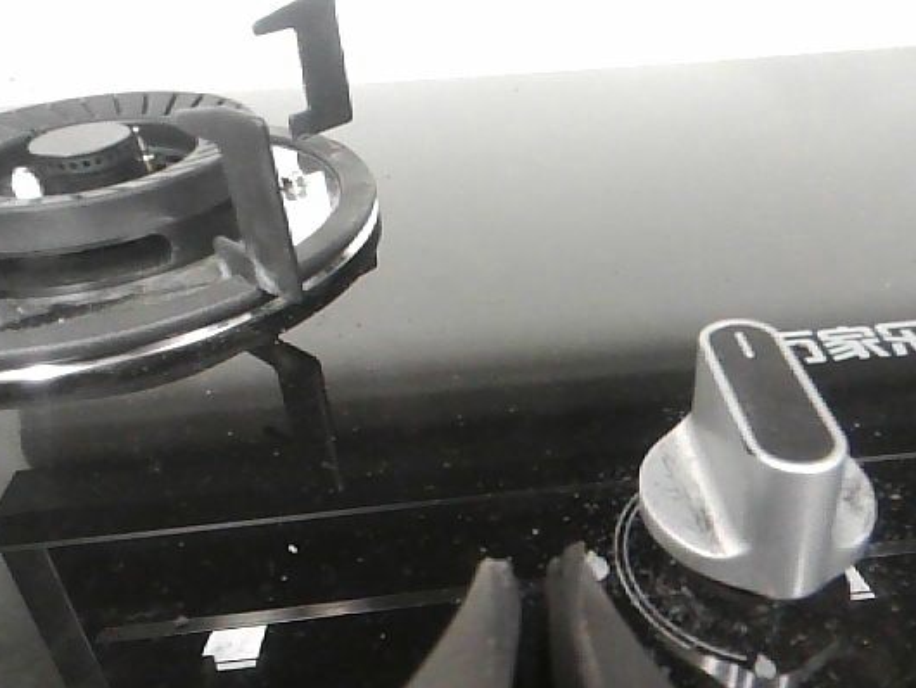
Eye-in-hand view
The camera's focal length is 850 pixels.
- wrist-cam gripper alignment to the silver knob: 3.5 cm right, 1.4 cm up
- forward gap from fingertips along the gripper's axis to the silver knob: 1.9 cm
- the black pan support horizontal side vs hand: left
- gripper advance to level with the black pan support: 18.1 cm
